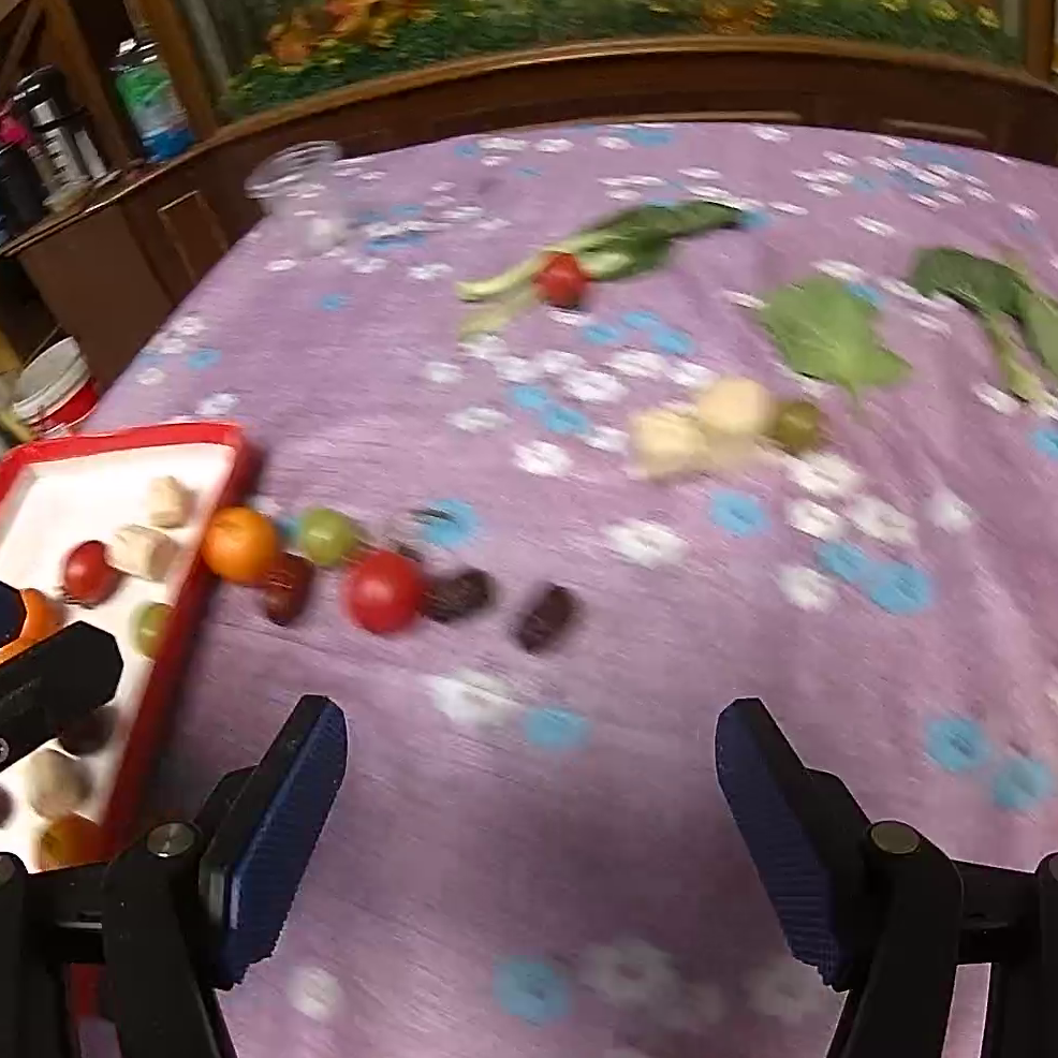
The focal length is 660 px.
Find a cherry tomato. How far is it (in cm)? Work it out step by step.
Position in the image: (381, 592)
Edges: (376, 632), (392, 552)
Apparent size = √((392 - 376)² + (632 - 552)²) = 82 px
Physical size ≈ 3.1 cm
Distance from the camera = focal length × physical size / apparent size = 660 × 3.1 / 82 = 25.0 cm
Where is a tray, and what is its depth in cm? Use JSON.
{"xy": [59, 490], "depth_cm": 35.4}
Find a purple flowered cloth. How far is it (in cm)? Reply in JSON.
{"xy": [1043, 631], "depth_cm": 20.1}
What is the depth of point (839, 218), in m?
0.411
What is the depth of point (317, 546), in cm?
27.5
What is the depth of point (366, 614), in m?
0.247
